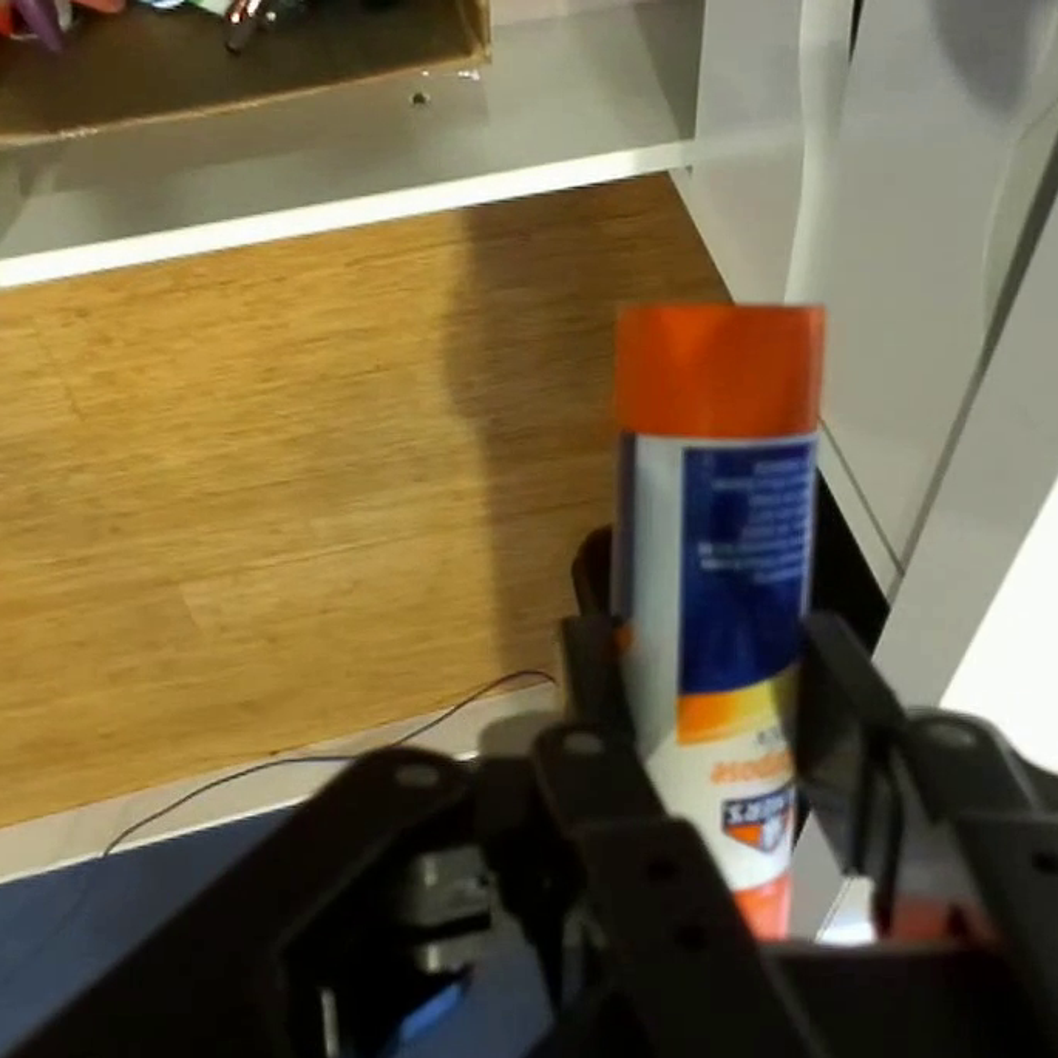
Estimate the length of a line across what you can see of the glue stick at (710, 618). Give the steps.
Physical size ≈ 2.5 cm
Opposite edges: (615, 613), (800, 623)
Apparent size = √((800 - 615)² + (623 - 613)²) = 185 px
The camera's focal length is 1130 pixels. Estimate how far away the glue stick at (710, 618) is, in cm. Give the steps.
Distance = focal length × physical size / apparent size = 1130 × 2.5 / 185 = 15.3 cm
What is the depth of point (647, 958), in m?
0.086
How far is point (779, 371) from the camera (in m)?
0.142
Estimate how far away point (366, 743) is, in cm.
161.0
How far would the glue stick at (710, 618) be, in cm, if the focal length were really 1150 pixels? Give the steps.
Distance = focal length × physical size / apparent size = 1150 × 2.5 / 185 = 15.5 cm
